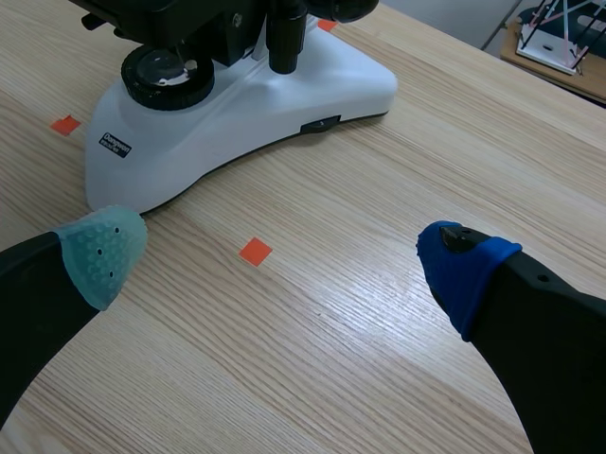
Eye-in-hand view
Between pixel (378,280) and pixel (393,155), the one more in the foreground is pixel (378,280).
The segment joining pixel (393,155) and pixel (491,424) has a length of 238 mm.
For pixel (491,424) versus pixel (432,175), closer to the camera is pixel (491,424).
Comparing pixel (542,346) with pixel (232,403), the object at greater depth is pixel (232,403).
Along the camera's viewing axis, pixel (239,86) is 284 mm out.
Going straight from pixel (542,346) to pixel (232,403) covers 220 mm.
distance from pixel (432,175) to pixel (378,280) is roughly 126 mm
